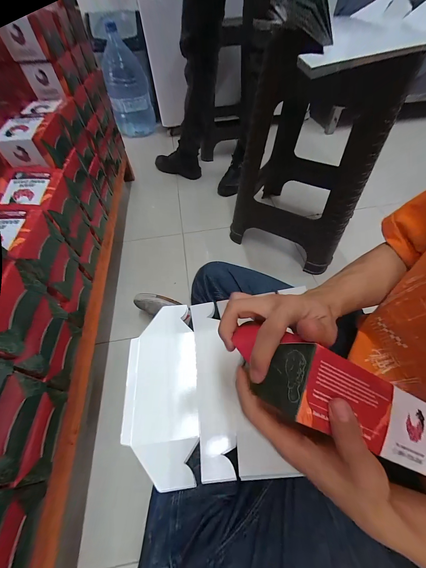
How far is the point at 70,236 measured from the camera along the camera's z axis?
16.61 inches

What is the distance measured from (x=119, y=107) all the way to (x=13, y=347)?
1506 mm

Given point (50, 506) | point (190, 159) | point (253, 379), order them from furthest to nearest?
point (190, 159), point (50, 506), point (253, 379)

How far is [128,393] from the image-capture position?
35.7 centimetres

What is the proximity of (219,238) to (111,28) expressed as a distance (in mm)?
1280

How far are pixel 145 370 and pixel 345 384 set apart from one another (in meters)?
0.319

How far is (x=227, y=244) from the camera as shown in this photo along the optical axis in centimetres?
77.1

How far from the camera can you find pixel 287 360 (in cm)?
18.3

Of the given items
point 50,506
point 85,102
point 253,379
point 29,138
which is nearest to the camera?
point 253,379

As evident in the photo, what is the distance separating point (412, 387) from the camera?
11.03 inches

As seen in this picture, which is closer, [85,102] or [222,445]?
[222,445]

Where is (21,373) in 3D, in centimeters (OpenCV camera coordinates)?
(-24.9, 11.7, 27.2)

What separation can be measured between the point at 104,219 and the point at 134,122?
1.053 m

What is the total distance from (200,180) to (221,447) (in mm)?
1047

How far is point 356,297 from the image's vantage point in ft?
0.879

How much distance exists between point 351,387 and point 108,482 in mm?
519

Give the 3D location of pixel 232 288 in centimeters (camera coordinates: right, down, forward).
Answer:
(3.9, 0.8, 41.9)

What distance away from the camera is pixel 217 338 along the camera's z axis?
407 mm

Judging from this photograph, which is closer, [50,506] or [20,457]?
[20,457]

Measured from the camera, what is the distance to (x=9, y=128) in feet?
1.290

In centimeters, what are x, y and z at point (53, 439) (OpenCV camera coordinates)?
(-23.7, 23.1, 31.1)

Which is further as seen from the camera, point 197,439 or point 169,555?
point 197,439

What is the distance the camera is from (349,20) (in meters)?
0.443
